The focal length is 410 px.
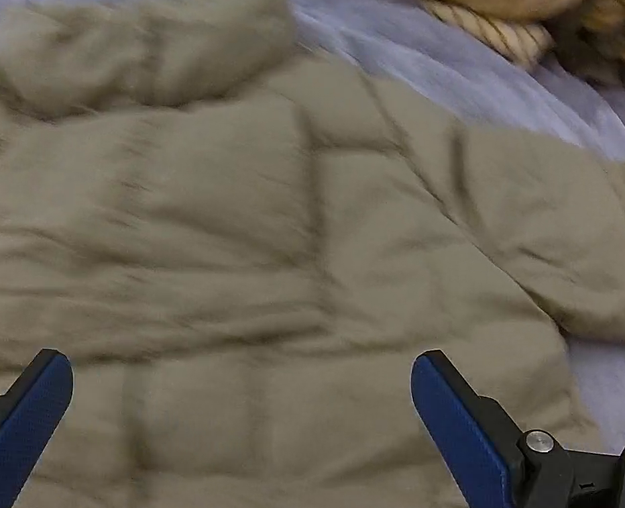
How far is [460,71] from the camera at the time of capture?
33.7cm

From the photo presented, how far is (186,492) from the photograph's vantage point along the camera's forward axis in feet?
0.53

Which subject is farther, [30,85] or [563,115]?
[563,115]

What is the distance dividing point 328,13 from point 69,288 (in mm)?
339

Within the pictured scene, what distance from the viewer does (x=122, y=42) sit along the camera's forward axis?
0.23 m

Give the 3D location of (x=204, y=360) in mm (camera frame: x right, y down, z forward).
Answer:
(-51, 53, 194)

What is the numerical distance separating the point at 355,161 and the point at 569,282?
0.17m

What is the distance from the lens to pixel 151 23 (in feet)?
0.78

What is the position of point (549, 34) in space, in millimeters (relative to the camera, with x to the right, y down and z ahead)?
(263, -221, 342)

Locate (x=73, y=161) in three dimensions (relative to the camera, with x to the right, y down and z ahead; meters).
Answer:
(-0.133, -0.052, 0.201)

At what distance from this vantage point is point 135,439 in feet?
0.55

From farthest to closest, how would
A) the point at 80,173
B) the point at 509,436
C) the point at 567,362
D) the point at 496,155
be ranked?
the point at 496,155, the point at 567,362, the point at 80,173, the point at 509,436

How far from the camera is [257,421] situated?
7.25 inches

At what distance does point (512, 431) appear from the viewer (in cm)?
7.4

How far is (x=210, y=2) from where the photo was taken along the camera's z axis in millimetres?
248

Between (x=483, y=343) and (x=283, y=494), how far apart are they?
130mm

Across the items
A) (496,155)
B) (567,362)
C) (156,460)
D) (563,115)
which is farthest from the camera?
(563,115)

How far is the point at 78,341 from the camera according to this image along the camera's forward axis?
17.5 cm

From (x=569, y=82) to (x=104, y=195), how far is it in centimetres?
45.6

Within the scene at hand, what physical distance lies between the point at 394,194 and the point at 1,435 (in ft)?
0.76

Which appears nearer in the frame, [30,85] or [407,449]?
[407,449]

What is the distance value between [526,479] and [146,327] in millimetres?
178

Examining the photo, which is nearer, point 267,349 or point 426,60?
point 267,349
